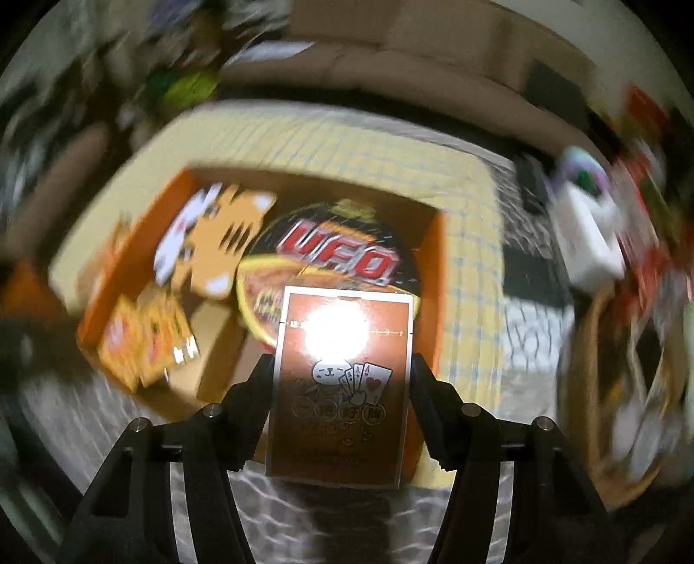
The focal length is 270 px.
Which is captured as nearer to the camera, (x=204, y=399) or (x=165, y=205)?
(x=204, y=399)

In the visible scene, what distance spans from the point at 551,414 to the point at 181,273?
0.450 metres

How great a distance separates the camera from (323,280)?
9.26 inches

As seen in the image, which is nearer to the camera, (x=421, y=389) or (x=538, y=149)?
(x=421, y=389)

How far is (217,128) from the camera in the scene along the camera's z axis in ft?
1.480

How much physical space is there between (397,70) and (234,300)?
39.08 inches

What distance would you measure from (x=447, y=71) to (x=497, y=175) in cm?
76.5

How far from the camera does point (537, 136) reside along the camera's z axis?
27.22 inches

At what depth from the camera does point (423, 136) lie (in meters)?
0.463

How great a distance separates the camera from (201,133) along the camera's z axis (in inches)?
17.46

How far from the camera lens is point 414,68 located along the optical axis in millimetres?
744

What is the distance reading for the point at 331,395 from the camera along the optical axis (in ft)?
0.344

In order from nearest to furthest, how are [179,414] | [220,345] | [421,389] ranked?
[421,389]
[179,414]
[220,345]

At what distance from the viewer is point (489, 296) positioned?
0.299 meters

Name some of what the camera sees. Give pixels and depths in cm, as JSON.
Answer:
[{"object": "orange box", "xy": [439, 277], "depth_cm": 21.0}]

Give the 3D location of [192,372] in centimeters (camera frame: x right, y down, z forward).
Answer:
(-11.7, 6.7, 18.0)

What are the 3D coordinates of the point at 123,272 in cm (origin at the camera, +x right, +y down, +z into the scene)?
(-21.6, -1.6, 20.0)

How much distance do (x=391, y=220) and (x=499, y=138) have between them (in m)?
0.874
